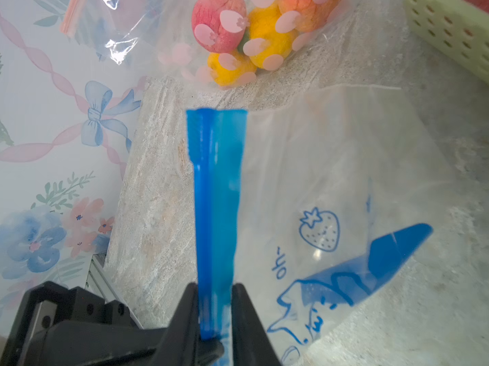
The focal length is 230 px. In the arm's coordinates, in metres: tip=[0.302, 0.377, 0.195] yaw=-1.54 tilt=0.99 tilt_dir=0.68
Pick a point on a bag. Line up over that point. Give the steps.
Bag: pixel (201, 22)
Going straight down, the gripper lands at: (219, 296)
Gap right in the image ≈ -0.071 m
Gap up in the image ≈ 0.218 m
Image right, in the arm's axes = (cos(yaw), sin(yaw)) = (cos(-1.54), sin(-1.54)) = (0.031, -1.000)
Image up, in the arm's axes = (-sin(yaw), cos(yaw)) = (1.000, 0.031)
Move = gap right × image right + gap up × image up = -0.071 × (0.031, -1.000) + 0.218 × (1.000, 0.031) = (0.216, 0.078) m
New position = tip + move = (0.302, 0.377) + (0.216, 0.078) = (0.518, 0.455) m
Length of the move = √(0.216² + 0.078²) = 0.230 m
Lined up before the move (within 0.02 m)? 0.230 ≥ 0.02, so no
